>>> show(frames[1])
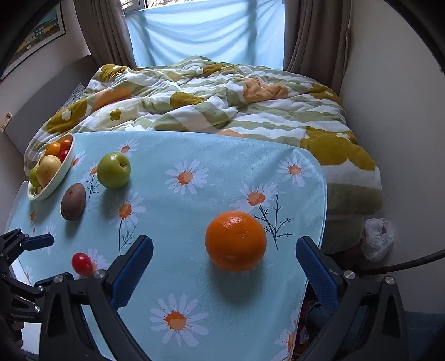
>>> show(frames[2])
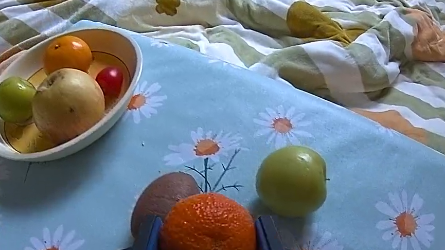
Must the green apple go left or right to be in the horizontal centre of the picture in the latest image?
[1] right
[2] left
2

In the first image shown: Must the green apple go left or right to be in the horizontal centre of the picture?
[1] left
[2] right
2

